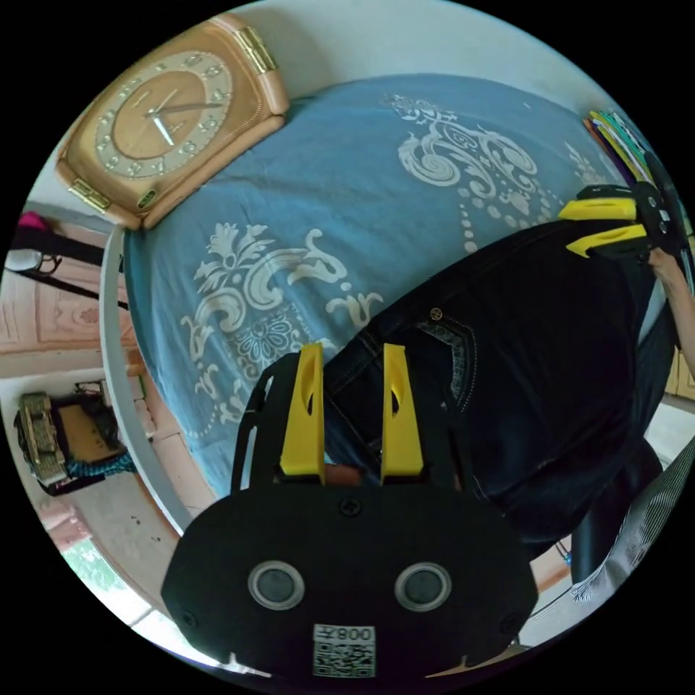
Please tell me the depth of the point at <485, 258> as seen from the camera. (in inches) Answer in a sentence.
Along the camera's viewing axis, the point at <485, 258> is 10.2 in out.
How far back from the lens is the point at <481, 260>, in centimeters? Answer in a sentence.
Looking through the camera, the point at <481, 260> is about 26.1 cm away.
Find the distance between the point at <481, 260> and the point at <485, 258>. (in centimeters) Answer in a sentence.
A straight line from the point at <481, 260> to the point at <485, 258> would be 1.0 cm long.
